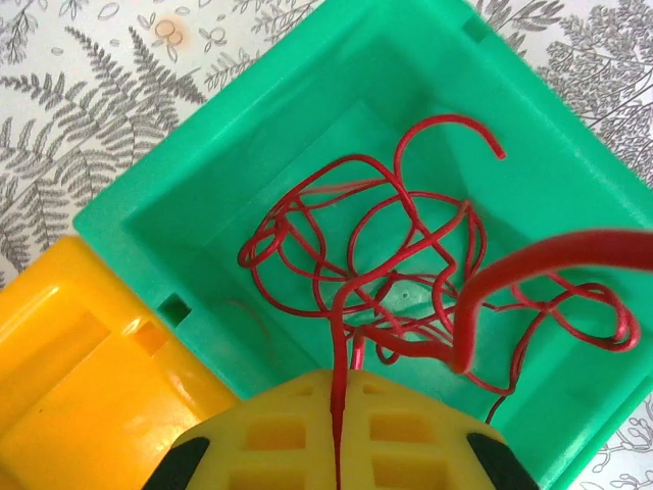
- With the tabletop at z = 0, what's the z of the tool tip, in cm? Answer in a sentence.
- The tips are 9 cm up.
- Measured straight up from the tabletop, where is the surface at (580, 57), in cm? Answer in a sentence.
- It's 0 cm up.
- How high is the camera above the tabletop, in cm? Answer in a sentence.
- It's 18 cm up.
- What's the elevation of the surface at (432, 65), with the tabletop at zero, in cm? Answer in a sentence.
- It's 6 cm up.
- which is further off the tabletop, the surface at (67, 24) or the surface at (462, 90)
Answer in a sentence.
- It's the surface at (462, 90).
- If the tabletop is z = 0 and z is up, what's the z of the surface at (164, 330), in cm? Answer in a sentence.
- It's 8 cm up.
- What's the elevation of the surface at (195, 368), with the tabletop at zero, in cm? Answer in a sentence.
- It's 8 cm up.
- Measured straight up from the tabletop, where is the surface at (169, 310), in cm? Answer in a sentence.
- Its height is 8 cm.
